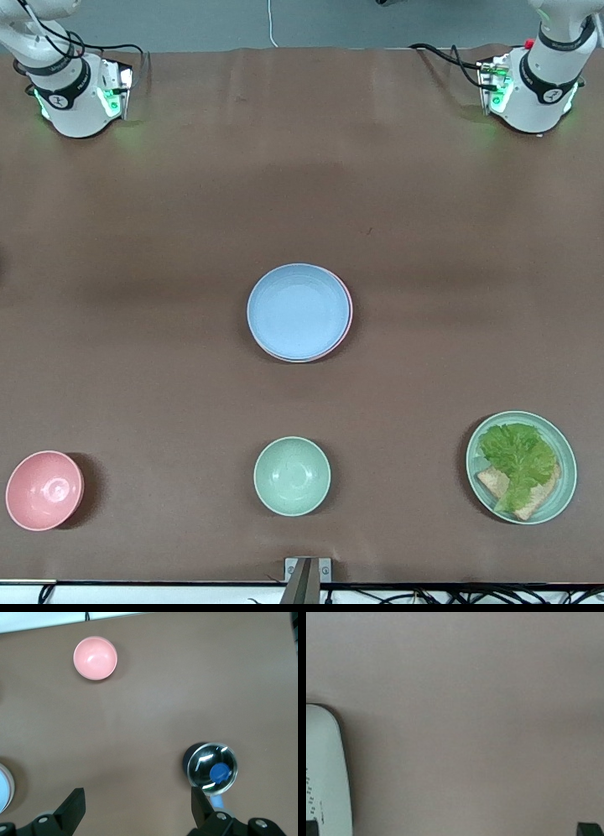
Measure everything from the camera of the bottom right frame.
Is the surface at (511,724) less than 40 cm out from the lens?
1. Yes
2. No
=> 2
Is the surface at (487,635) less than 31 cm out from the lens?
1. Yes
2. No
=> 2
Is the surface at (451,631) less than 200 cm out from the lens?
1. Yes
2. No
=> 1
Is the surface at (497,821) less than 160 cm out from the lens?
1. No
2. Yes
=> 2
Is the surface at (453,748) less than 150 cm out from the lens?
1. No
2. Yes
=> 2
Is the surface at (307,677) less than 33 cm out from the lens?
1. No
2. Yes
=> 1
